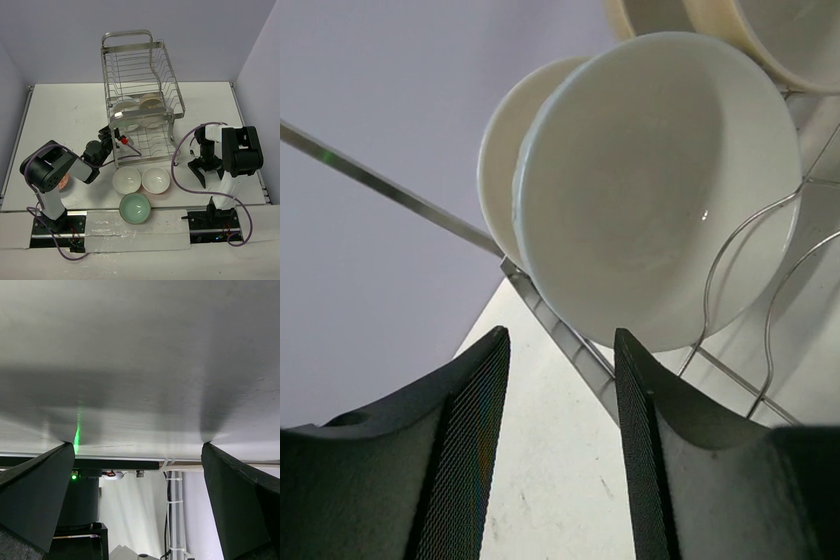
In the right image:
lateral delta fingertips to the white bowl at pixel [662, 186]
Right 0.041m
If the end effector travels 0.1m straight along where it's pointed, does it stop short of the white bowl at pixel [662, 186]?
No
